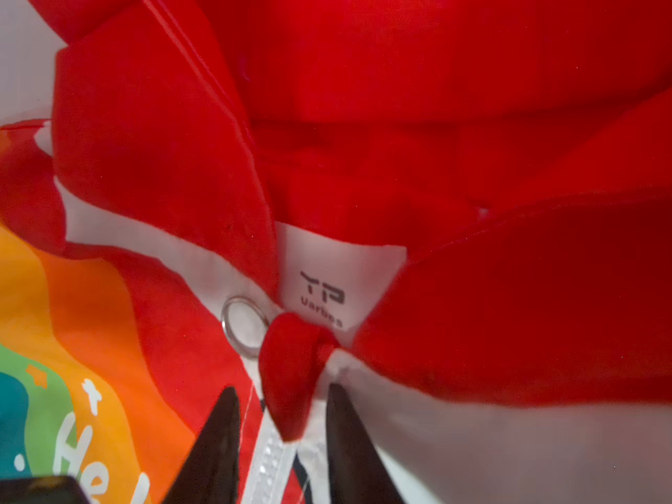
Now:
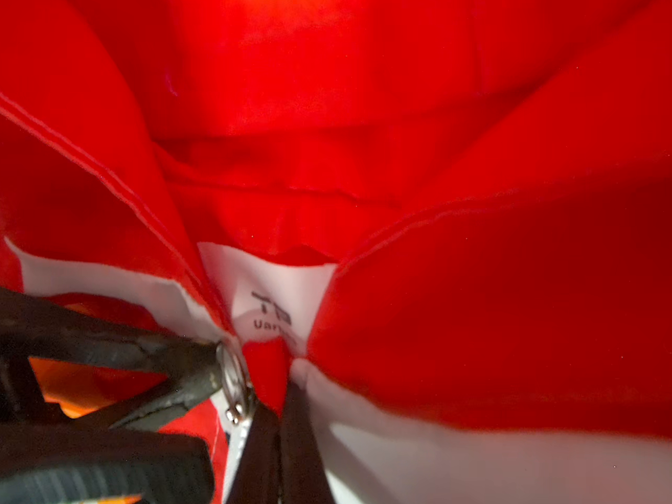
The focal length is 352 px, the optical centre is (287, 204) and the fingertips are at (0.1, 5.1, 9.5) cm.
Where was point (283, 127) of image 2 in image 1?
[363, 118]
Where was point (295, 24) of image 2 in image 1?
[389, 26]
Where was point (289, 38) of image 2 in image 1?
[380, 38]
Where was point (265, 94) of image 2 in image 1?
[351, 87]
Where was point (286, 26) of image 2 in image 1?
[380, 27]
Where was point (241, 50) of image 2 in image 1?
[333, 44]
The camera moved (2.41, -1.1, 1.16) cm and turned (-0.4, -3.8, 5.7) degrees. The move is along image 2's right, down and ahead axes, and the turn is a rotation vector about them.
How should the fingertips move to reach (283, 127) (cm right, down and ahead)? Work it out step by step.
In image 1: (363, 118)
Lens distortion: small
With the camera's turn undone = (363, 118) rotated by (0.4, 3.8, -5.7) degrees = (379, 106)
Shift in x = 379 - 283 = 96 px
Pixels from centre = 379 - 287 = 92 px
Depth = (focal length × move right - pixels from centre × move ahead) / shift = (352 × 2.41 - 92 × 1.16) / 96 = (848.32 - 106.72) / 96 = 741.6 / 96 = 7.7 cm
Right of the camera = (x - centre x) × depth / focal length = (283 - 287) × 7.7 / 352 = -0.1 cm
Down from the camera = (y - centre y) × depth / focal length = (127 - 204) × 7.7 / 352 = -1.7 cm
From the fingertips = (right, down, depth) - fingertips = (-0.1, -1.7, 7.7) - (0.1, 5.1, 9.5) = (-0.2, -6.8, -1.8) cm
Between the fingers? no
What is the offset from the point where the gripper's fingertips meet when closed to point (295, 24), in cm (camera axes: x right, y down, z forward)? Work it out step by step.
In image 1: (389, 26)
Lens distortion: small
With the camera's turn undone = (389, 26) rotated by (0.4, 3.8, -5.7) degrees = (396, 9)
Shift in x = 396 - 295 = 101 px
Pixels from centre = 396 - 287 = 109 px
Depth = (focal length × move right - pixels from centre × move ahead) / shift = (352 × 2.41 - 109 × 1.16) / 101 = (848.32 - 126.44) / 101 = 721.88 / 101 = 7.1 cm
Right of the camera ≈ 0.2 cm
Down from the camera ≈ -3.4 cm
From the fingertips = (right, down, depth) - fingertips = (0.2, -3.4, 7.1) - (0.1, 5.1, 9.5) = (0.1, -8.5, -2.4) cm
Between the fingers? no
